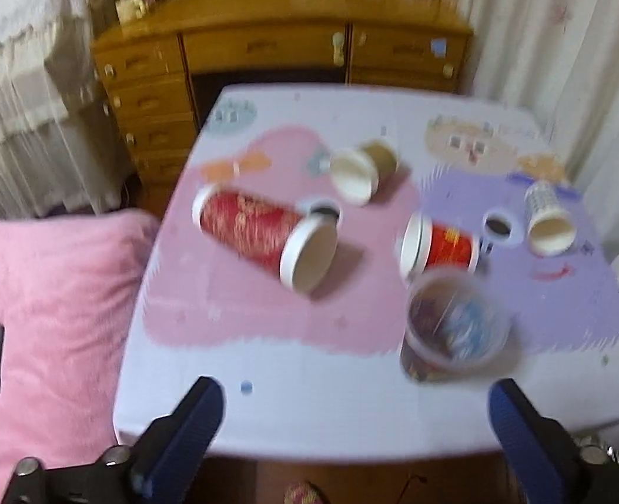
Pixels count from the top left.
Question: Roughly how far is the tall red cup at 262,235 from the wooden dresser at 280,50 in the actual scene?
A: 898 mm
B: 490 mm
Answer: A

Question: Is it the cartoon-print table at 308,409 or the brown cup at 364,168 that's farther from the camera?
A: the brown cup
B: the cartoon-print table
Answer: A

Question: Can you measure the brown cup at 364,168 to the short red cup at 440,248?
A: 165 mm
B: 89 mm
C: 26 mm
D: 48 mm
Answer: A

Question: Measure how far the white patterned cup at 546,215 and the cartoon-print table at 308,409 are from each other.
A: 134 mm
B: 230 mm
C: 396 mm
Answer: C

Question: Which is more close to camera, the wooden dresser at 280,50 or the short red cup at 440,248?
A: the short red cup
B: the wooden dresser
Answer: A

